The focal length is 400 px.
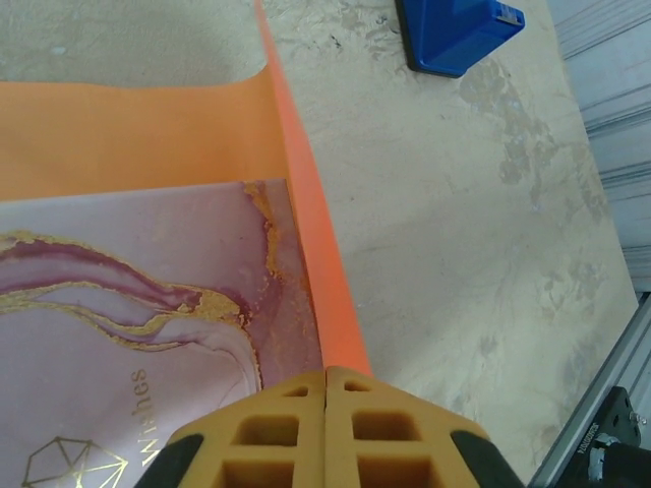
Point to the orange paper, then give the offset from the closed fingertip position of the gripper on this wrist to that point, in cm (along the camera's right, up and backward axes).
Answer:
(133, 133), offset (-8.8, 8.4, -8.9)

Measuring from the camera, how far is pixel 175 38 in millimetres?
200

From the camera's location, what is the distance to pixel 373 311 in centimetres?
25.3

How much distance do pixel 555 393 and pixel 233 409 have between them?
1.290ft

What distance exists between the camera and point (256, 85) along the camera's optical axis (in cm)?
22.4

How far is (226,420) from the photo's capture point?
0.224 feet

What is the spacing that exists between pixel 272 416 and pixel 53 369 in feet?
0.197

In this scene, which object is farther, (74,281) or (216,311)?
(216,311)

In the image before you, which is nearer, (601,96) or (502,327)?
(502,327)

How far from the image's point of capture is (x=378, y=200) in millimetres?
268

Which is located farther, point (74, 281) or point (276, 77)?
point (276, 77)

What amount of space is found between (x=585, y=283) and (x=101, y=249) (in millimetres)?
481

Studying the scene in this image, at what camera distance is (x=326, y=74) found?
0.836 feet

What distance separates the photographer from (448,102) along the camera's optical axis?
328mm

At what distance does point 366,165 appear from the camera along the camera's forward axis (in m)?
0.266

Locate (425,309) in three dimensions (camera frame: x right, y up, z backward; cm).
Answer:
(7.4, -4.8, -28.0)

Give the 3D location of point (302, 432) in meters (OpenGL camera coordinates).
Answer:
(-0.003, -0.031, -0.065)

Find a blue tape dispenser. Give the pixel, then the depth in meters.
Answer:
(458,31), 0.272 meters

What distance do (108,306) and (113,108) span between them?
11.6 cm
